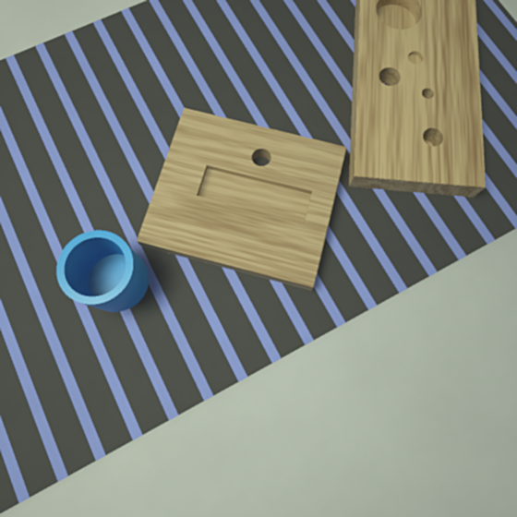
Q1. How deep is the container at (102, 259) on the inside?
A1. 3.9 cm

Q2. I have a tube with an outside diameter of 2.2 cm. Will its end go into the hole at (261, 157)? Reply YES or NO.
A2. NO

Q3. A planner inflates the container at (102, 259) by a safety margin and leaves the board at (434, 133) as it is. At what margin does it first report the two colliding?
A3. 16.8 cm

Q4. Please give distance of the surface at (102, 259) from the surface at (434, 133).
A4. 27.3 cm

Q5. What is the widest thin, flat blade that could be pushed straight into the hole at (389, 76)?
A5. 1.7 cm

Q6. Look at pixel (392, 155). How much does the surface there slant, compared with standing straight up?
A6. 90°

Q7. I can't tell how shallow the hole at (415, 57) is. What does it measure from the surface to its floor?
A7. 0.4 cm

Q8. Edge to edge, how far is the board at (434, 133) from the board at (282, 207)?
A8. 0.5 cm

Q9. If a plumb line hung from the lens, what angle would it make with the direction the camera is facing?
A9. 15°

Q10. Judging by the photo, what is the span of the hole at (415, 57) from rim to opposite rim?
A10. 1.2 cm

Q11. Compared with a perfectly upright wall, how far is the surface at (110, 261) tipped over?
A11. 89°

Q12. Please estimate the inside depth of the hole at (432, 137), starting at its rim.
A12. 1.7 cm

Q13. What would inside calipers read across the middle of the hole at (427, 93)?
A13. 1.0 cm

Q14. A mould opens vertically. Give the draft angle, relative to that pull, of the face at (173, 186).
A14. 90°

